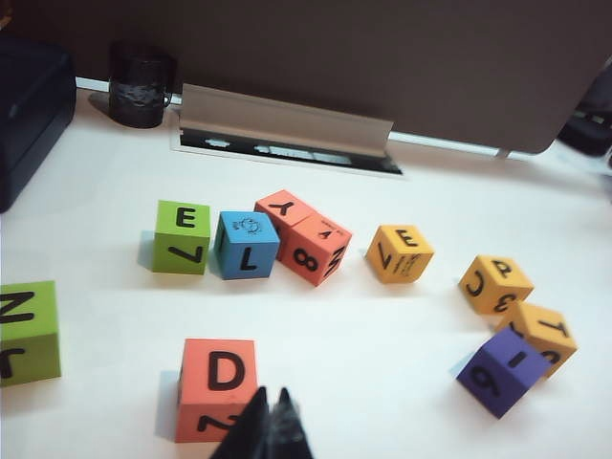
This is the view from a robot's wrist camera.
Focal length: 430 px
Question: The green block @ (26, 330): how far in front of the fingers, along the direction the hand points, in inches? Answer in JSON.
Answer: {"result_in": 5.9}

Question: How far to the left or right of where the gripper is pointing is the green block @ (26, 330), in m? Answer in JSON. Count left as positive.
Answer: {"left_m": 0.179}

